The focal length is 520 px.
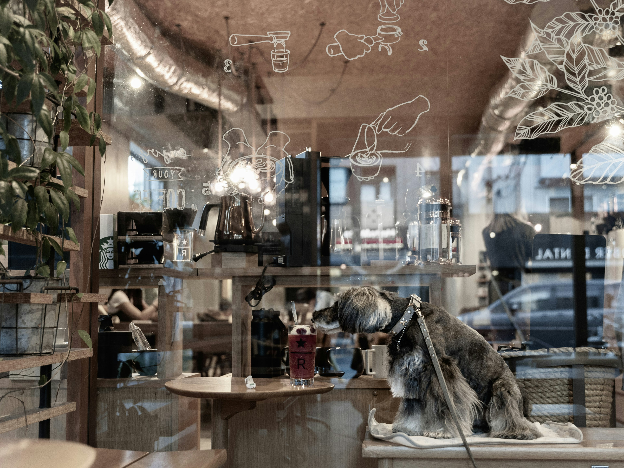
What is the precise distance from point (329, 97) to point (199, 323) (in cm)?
119

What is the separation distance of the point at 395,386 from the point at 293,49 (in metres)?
1.57

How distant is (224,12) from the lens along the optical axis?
2.45 metres

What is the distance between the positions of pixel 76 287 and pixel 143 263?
2.42 ft

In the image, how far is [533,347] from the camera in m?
2.20

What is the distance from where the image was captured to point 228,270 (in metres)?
2.31

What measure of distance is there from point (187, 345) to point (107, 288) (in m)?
0.46

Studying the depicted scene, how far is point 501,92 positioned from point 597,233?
2.44ft

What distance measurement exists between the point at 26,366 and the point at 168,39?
1.69 m

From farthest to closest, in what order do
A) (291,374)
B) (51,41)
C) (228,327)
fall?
(228,327) → (291,374) → (51,41)

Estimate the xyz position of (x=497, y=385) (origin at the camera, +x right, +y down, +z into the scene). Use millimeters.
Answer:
(608, 496, 1707)

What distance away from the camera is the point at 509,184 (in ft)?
7.49

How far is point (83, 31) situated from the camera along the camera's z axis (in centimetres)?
155

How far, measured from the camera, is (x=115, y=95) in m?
2.49

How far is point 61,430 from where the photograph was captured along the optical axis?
2182 mm

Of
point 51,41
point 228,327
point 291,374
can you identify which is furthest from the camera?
point 228,327

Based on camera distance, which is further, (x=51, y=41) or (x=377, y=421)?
(x=377, y=421)

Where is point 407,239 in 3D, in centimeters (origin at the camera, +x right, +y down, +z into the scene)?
(42, 2, 229)

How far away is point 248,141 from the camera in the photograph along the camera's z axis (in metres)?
2.41

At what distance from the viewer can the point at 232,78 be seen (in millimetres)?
2439

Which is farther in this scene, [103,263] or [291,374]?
[103,263]

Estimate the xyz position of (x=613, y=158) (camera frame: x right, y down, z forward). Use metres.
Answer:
(1.31, -0.33, 2.27)

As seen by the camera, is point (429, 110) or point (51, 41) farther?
point (429, 110)
